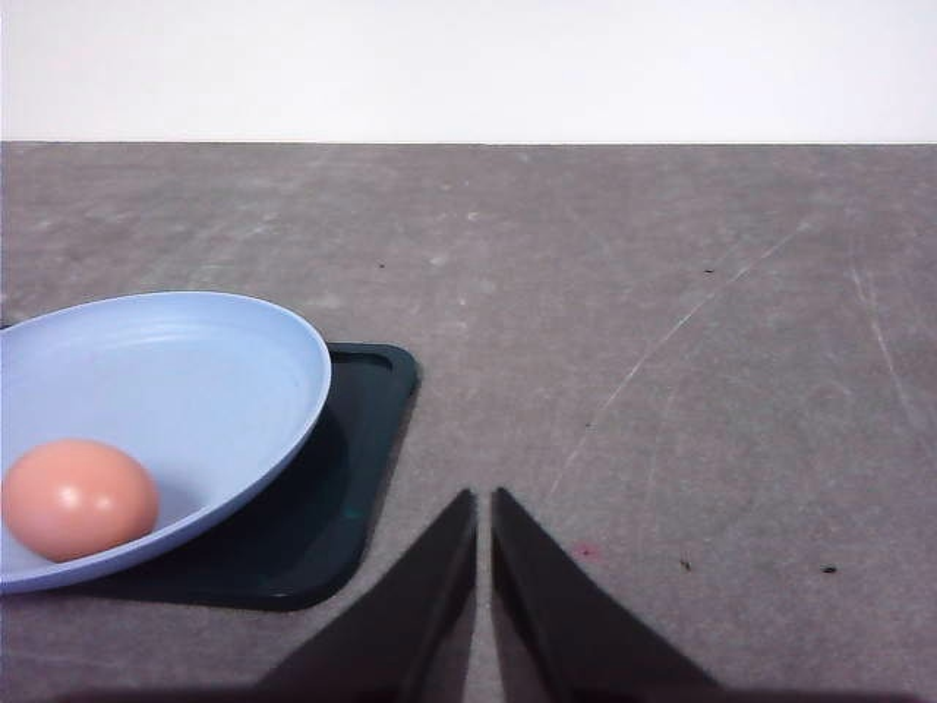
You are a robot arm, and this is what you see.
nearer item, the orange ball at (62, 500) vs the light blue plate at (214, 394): the orange ball
